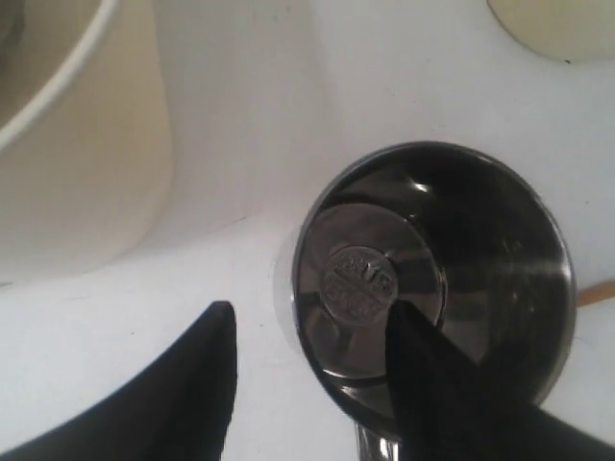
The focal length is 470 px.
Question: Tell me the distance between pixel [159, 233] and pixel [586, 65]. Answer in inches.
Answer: It comes to 9.2 inches.

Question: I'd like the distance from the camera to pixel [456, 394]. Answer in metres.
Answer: 0.083 metres from the camera.

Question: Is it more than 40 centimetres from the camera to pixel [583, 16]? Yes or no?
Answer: no

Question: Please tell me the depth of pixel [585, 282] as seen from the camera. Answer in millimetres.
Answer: Roughly 227 millimetres.

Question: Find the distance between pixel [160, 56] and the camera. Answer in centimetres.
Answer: Looks like 21.6 centimetres.

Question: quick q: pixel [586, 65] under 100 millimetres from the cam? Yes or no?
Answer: no

